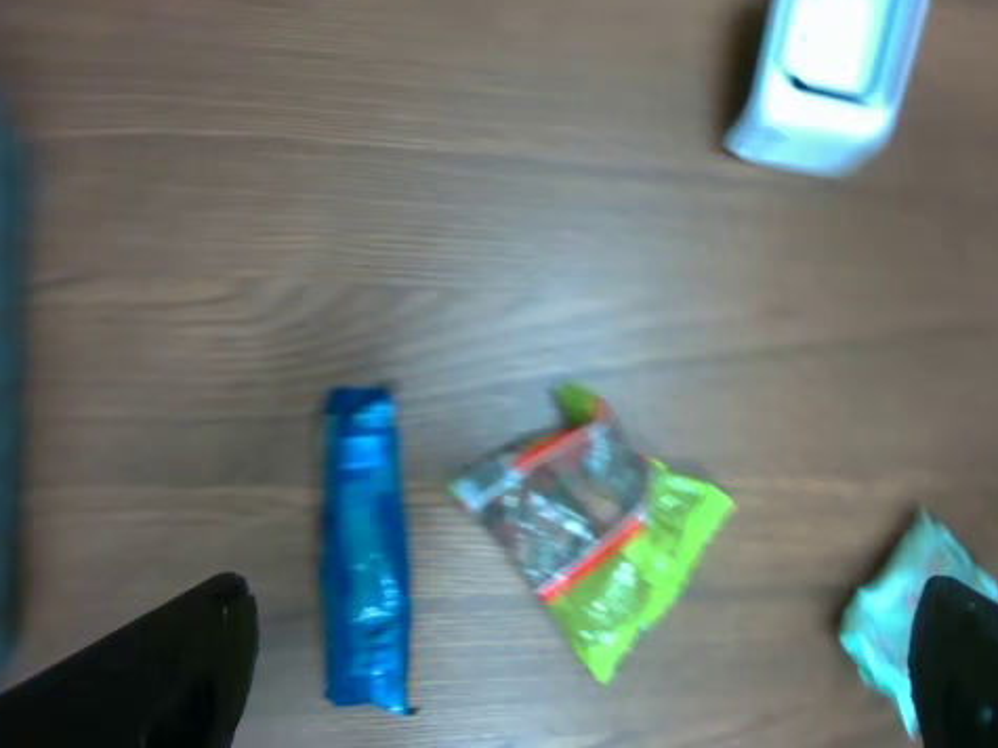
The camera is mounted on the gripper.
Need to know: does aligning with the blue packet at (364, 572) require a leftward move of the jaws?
yep
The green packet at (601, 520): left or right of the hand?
Confirmed: right.
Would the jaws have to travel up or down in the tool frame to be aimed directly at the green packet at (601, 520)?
Shift down.
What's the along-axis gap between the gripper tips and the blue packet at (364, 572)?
The blue packet at (364, 572): 21.9 cm.
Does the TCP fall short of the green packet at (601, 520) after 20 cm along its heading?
yep
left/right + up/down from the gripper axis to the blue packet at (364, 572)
It's 11.6 cm left and 19.5 cm down in the gripper's frame.
